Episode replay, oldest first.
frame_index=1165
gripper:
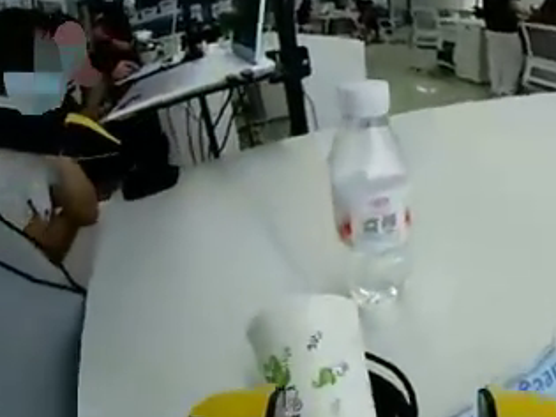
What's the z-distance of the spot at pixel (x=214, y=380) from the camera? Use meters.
0.261 m.
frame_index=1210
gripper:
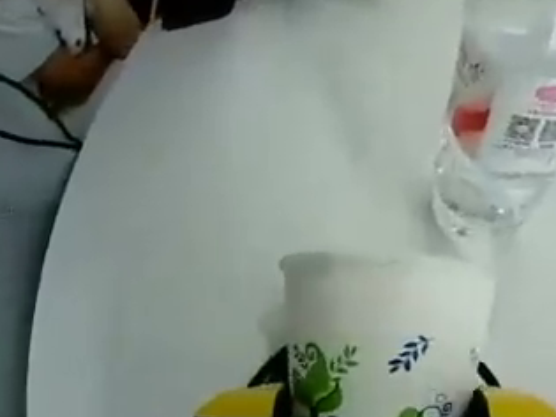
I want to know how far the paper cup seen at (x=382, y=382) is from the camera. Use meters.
0.085 m.
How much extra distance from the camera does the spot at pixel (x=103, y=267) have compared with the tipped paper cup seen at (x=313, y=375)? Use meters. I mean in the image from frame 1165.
0.246 m.
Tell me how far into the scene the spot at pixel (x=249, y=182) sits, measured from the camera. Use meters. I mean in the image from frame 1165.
0.541 m.
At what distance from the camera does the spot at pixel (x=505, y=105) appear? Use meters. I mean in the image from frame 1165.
0.696 m.
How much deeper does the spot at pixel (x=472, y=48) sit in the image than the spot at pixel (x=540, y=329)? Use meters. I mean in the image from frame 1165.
3.196 m.
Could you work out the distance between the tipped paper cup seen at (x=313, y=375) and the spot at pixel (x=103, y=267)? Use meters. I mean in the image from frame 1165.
0.341 m.
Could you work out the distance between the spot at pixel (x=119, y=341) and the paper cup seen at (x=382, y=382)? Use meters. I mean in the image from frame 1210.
0.154 m.
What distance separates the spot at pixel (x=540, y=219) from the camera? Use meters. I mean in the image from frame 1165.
0.339 m.
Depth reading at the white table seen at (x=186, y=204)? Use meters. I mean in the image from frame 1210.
0.233 m.
